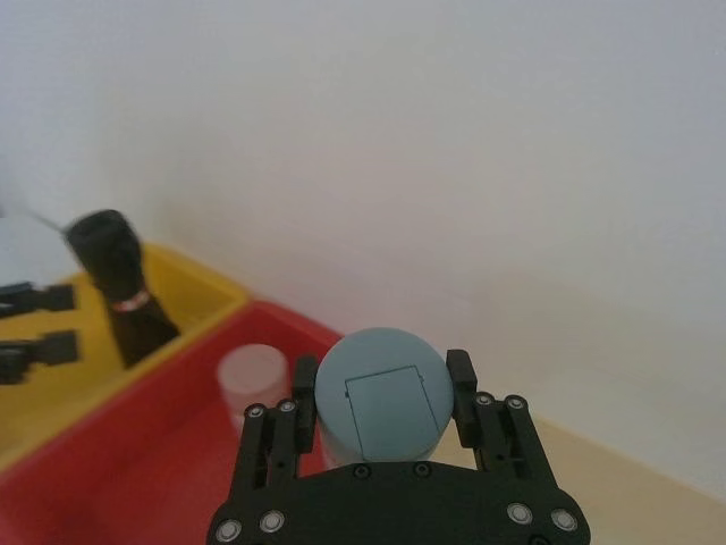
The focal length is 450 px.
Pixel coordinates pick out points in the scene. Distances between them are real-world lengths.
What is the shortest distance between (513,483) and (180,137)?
390mm

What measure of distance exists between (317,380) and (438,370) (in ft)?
0.146

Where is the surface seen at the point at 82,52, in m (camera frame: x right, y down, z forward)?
(-0.266, -0.207, 0.415)

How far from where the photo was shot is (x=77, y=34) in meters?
0.406

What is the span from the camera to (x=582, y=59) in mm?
200

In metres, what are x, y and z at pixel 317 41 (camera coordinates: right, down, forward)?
(-0.029, -0.142, 0.272)

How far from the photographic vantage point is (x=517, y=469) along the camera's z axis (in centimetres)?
13.0

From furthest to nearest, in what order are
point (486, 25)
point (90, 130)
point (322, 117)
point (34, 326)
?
point (90, 130)
point (34, 326)
point (322, 117)
point (486, 25)

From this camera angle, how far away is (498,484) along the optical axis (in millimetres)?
106

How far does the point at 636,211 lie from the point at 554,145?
5.2 cm

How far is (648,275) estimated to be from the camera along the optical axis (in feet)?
0.750

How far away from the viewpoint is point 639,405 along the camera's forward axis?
268mm

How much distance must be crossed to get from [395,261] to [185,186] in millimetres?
232

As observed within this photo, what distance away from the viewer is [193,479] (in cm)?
34.5

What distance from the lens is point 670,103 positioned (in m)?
0.189

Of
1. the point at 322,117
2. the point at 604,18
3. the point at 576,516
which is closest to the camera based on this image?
the point at 576,516

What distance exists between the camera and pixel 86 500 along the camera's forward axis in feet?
1.069

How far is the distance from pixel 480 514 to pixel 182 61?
1.221ft

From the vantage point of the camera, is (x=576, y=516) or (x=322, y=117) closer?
(x=576, y=516)

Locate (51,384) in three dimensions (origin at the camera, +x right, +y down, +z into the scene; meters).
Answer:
(-0.295, 0.105, 0.416)

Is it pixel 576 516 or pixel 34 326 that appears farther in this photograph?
pixel 34 326

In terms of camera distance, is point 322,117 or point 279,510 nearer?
point 279,510
